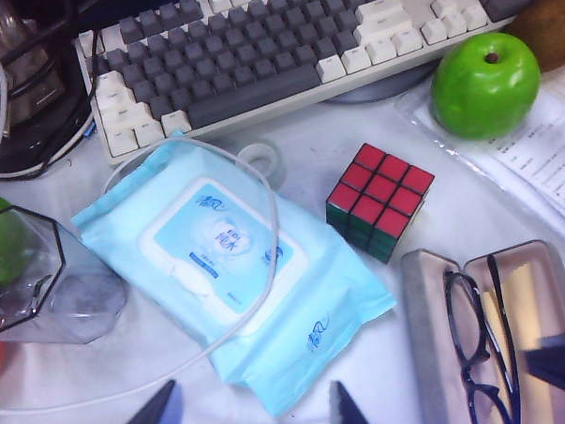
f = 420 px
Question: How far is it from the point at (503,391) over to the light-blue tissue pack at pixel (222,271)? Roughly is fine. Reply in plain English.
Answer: Straight-line distance, the point at (503,391) to the light-blue tissue pack at pixel (222,271): 8 inches.

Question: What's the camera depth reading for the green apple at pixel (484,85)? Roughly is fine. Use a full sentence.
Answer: Looking through the camera, the green apple at pixel (484,85) is about 12 inches away.

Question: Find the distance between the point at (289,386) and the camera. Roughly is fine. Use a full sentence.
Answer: The distance between the lens and the point at (289,386) is 11 inches.

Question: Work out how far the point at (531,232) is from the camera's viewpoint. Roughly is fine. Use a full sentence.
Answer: In camera coordinates, the point at (531,232) has a depth of 13 inches.

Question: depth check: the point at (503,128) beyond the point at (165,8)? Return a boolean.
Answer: False

